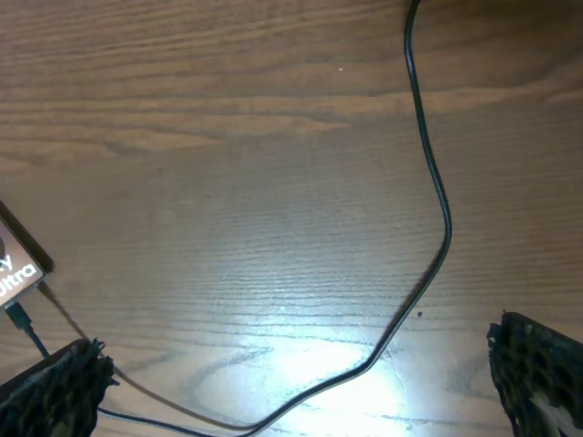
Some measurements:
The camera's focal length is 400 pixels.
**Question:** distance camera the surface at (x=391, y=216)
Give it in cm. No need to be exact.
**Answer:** Approx. 31 cm.

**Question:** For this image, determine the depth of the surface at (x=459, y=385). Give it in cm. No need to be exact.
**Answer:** Approx. 31 cm.

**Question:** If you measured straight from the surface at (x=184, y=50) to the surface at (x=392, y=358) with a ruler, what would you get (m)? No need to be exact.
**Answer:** Approx. 0.30 m.

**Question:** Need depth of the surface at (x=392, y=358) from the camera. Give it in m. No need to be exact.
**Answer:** Approx. 0.32 m.

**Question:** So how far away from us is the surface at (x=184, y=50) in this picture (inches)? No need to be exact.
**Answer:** Approx. 12 in.

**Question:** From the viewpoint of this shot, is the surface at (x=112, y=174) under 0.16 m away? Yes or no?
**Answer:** No.

